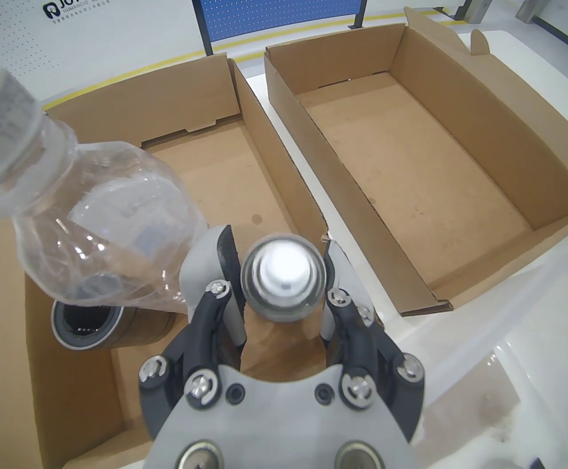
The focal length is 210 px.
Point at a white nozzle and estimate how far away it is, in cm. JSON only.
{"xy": [282, 277], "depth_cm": 9.7}
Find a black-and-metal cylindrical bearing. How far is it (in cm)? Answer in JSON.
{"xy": [87, 316], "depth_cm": 13.3}
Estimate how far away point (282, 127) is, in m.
0.276
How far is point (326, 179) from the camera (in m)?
0.216
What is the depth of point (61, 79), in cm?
144.2
